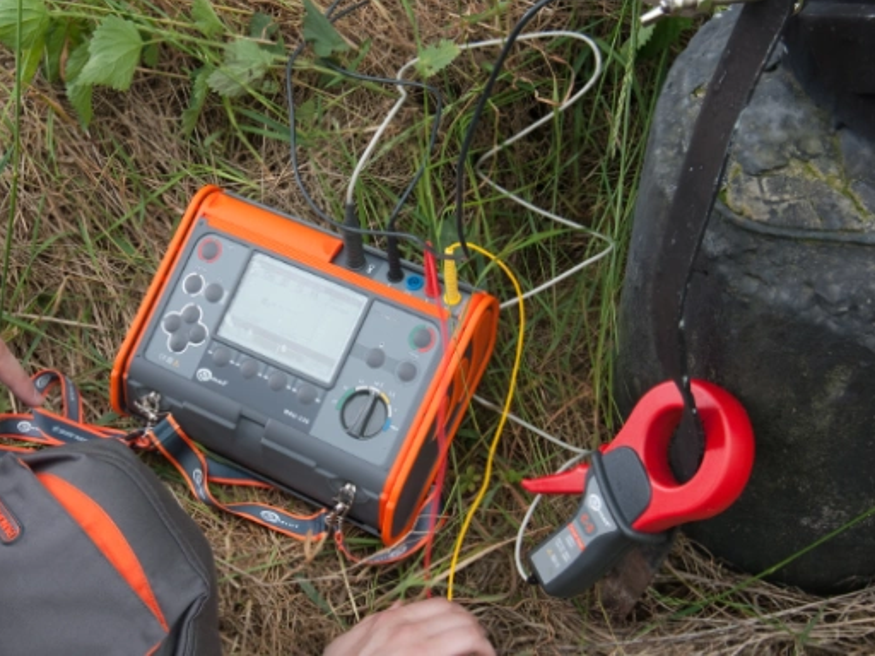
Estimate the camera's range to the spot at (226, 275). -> 151 centimeters
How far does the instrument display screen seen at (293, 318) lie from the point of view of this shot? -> 148 centimeters
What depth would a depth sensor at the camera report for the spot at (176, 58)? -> 165 centimeters
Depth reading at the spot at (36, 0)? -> 158 centimeters
